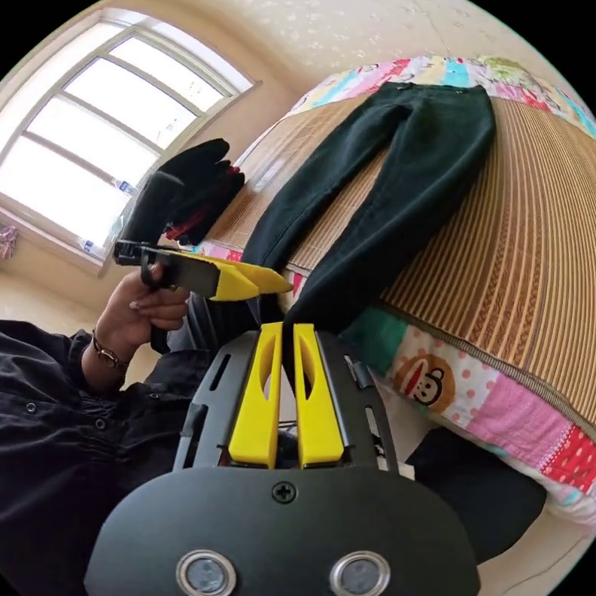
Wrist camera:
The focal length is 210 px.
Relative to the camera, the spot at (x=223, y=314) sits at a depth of 49.7 cm.
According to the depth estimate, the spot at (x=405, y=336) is 22.4 cm from the camera.
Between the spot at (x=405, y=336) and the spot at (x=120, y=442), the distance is 37.5 cm.
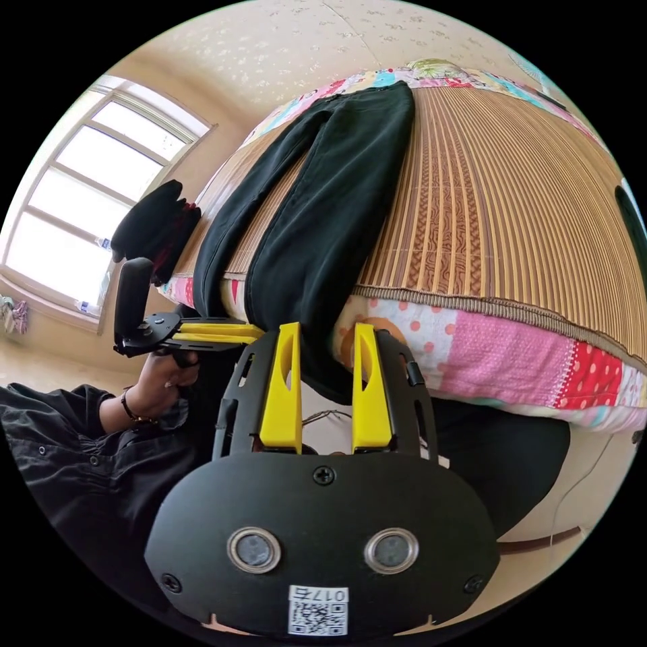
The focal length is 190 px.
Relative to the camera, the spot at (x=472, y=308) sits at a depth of 11.8 cm.
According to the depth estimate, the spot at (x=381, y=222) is 18.1 cm from the camera.
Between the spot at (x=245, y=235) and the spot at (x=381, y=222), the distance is 23.8 cm.
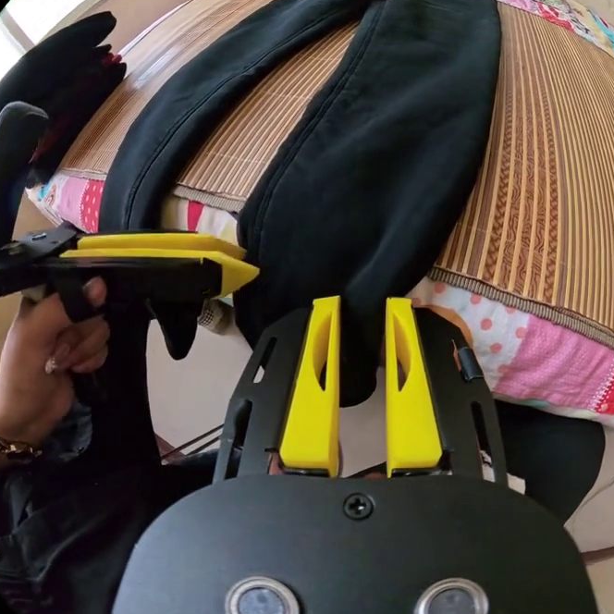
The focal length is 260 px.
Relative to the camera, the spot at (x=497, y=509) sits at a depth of 3.4 cm.
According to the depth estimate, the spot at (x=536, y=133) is 16.7 cm from the camera.
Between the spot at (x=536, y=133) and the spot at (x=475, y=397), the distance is 30.9 cm.
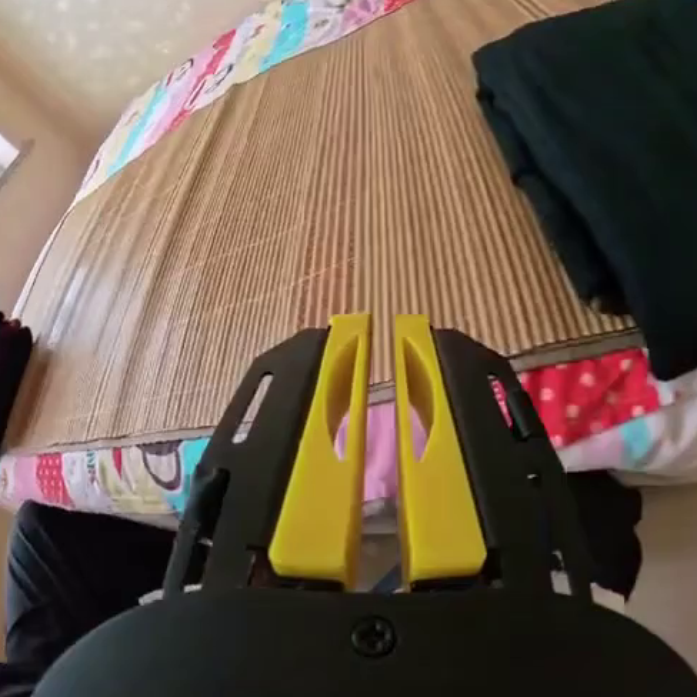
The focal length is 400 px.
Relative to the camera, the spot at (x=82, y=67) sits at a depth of 130.1 cm.
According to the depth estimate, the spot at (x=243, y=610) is 4.9 cm from the camera.
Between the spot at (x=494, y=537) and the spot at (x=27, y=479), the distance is 77.9 cm.
